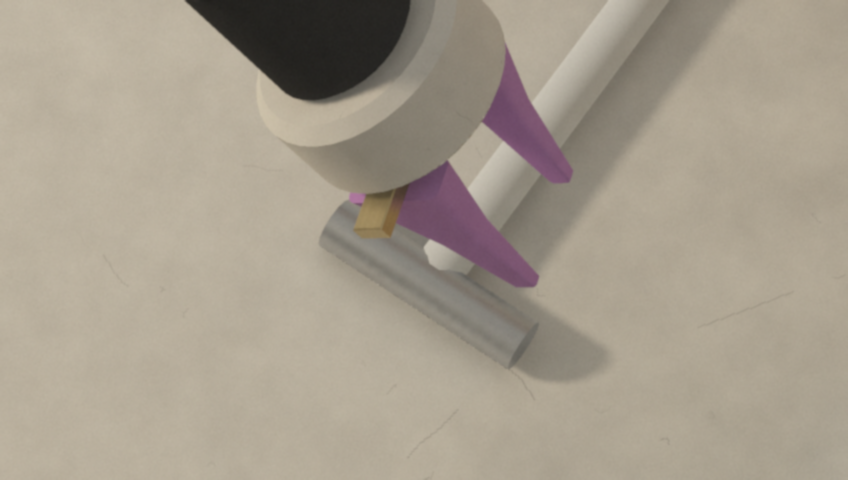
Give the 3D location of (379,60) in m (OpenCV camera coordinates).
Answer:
(-0.013, -0.054, 0.747)

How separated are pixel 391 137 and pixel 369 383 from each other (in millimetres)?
453

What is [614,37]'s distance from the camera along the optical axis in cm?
123.3

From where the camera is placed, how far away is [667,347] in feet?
3.939

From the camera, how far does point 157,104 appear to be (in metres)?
1.246

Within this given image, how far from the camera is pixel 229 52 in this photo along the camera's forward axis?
4.124ft

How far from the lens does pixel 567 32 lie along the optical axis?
1262mm

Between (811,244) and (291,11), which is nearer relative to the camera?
(291,11)

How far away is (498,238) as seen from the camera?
2.671 ft

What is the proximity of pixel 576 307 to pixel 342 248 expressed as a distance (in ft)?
0.383

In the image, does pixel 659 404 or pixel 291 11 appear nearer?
pixel 291 11

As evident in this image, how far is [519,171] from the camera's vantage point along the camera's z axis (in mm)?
1208

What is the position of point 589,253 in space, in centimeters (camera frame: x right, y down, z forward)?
(8.1, 0.7, 121.8)

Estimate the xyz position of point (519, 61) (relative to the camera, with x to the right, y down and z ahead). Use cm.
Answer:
(4.8, -9.0, 125.6)

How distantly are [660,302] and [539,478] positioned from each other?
0.350 feet

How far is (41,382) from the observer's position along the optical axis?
46.95 inches

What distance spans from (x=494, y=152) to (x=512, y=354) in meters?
0.116

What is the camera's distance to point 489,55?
76.4 centimetres

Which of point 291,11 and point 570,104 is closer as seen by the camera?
point 291,11

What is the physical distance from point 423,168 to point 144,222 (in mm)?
480

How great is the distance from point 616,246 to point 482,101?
0.466m
